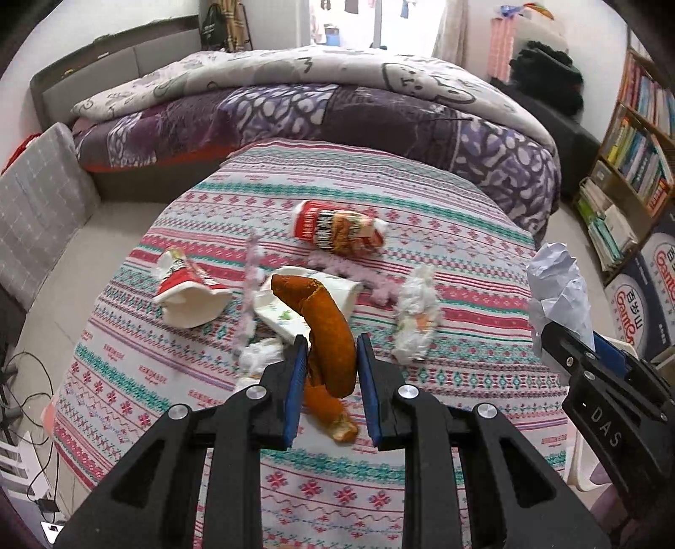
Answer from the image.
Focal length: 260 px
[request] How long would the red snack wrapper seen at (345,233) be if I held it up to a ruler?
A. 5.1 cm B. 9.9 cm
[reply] B
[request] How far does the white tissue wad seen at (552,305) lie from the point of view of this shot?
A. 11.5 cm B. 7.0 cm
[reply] A
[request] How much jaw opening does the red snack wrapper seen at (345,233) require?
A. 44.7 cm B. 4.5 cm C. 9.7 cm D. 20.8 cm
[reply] B
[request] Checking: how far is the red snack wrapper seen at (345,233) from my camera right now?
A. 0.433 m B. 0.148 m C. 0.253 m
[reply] C
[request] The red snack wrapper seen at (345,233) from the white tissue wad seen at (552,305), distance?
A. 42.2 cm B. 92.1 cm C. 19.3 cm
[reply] C
